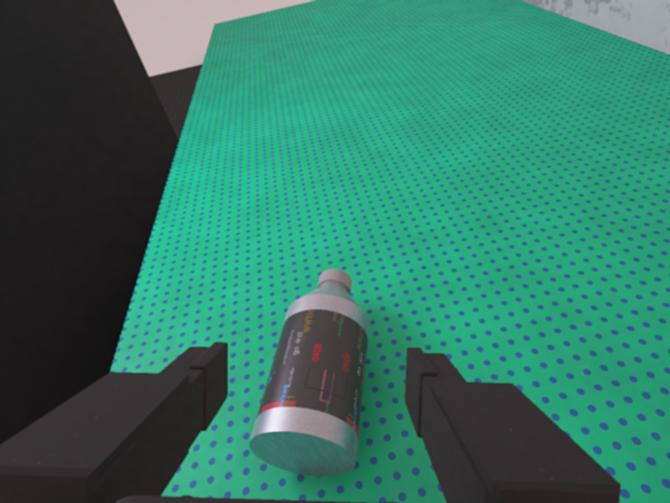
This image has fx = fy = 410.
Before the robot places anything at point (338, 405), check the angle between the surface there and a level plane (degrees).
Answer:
46
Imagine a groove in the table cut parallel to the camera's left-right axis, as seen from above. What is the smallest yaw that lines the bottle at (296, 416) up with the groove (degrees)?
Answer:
82
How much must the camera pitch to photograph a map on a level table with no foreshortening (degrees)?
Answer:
49
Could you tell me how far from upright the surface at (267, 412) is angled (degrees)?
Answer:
56
